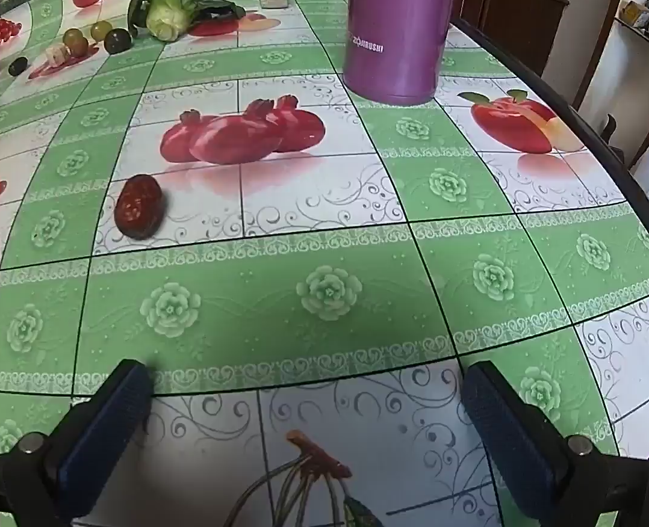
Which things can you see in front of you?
I can see a dark red date, a purple cylindrical container, some vegetables, several small round fruits and a patterned tablecloth.
Give the 3D distance separating the spot at pixel x=298, y=156 and the dark red date at x=139, y=206.
Approximately 8 cm.
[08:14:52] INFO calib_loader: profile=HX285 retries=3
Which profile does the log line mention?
HX285
Is it the case that the spot at pixel x=13, y=120 is closer to the camera than the spot at pixel x=345, y=243? (Y/N)
N.
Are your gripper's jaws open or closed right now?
The jaws are open, with a wide gap between them.
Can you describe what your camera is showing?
My open gripper is over a table with a green and white fruit-patterned cloth, where a wrinkled dark red date lies ahead, with a purple container and some produce farther back.
how far is the spot at pixel x=489, y=246 from the spot at pixel x=13, y=120 in real life
Approximately 34 cm.
